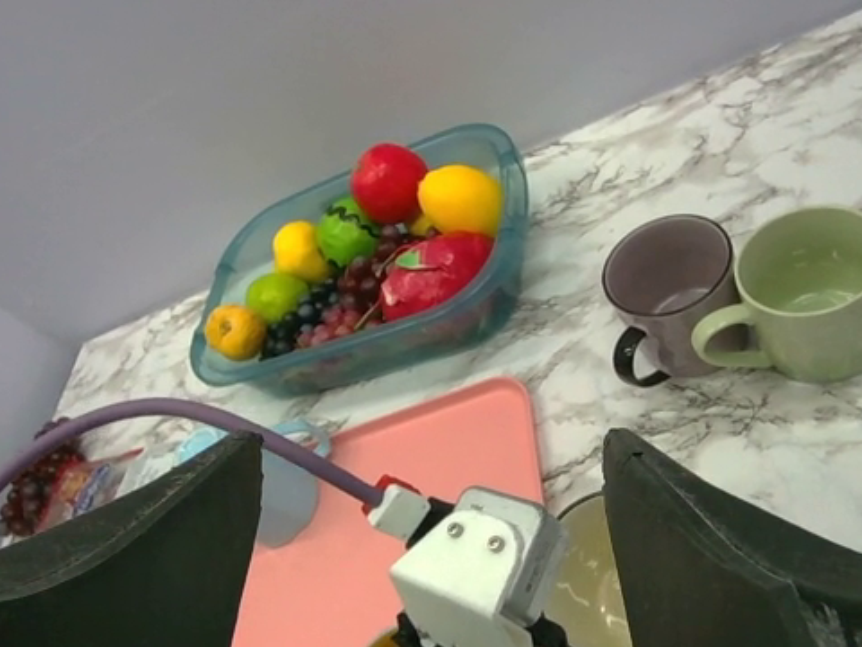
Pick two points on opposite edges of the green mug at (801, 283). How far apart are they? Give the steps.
Real size: about 11.0 cm
Endpoints: (785, 374), (815, 208)
Apparent size = sqrt((815 - 785)^2 + (374 - 208)^2) = 169 px
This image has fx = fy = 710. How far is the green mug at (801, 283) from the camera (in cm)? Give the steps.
Depth = focal length * real size / apparent size = 710 * 11.0 / 169 = 46.2 cm
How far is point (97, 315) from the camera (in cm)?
100.3
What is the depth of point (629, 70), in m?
0.712
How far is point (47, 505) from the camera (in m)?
0.767
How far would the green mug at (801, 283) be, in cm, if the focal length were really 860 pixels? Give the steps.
Depth = focal length * real size / apparent size = 860 * 11.0 / 169 = 56.0 cm
